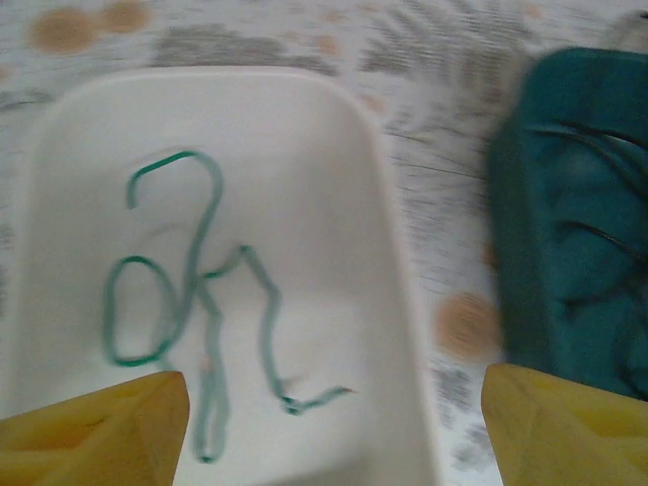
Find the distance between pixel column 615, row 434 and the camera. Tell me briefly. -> The range from the camera to pixel column 615, row 434 is 0.071 m.
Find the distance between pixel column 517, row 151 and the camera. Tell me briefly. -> The range from the camera to pixel column 517, row 151 is 0.212 m.
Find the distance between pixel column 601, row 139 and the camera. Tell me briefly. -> The range from the camera to pixel column 601, row 139 is 0.290 m.
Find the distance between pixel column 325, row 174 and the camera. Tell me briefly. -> The range from the camera to pixel column 325, row 174 is 0.244 m.
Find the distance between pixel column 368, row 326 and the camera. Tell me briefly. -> The range from the camera to pixel column 368, row 326 is 0.223 m.
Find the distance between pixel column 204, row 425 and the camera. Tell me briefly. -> The range from the camera to pixel column 204, row 425 is 0.201 m.
